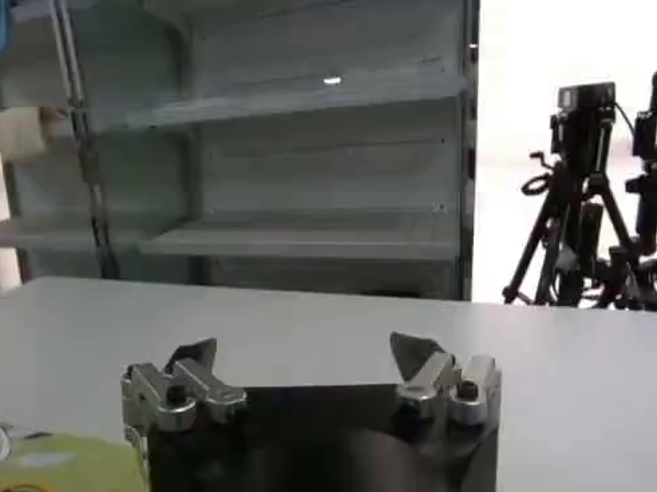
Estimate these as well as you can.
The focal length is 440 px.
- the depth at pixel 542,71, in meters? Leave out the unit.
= 1.29
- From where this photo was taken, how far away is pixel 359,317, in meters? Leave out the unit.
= 0.55
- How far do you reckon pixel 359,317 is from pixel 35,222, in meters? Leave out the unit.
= 1.63
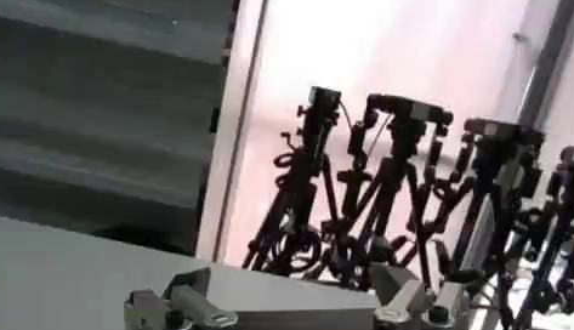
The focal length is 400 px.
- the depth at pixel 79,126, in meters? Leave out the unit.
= 1.35
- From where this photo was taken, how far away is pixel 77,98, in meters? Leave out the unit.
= 1.33
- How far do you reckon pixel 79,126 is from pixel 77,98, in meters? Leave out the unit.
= 0.09
